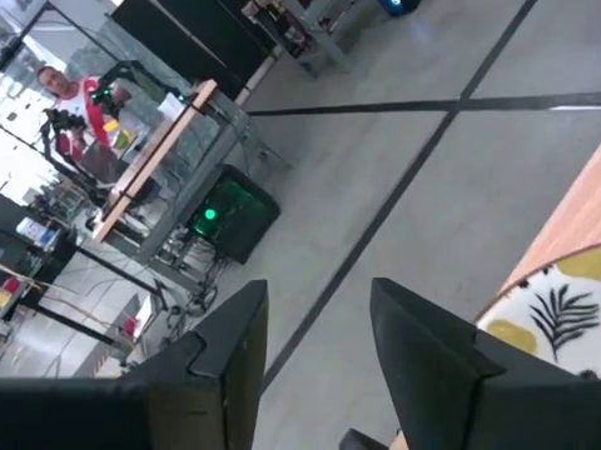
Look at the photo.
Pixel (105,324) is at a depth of 303.0 cm.
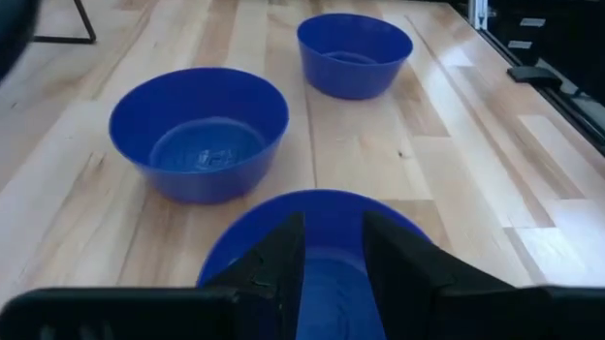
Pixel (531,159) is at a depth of 27.7 cm.
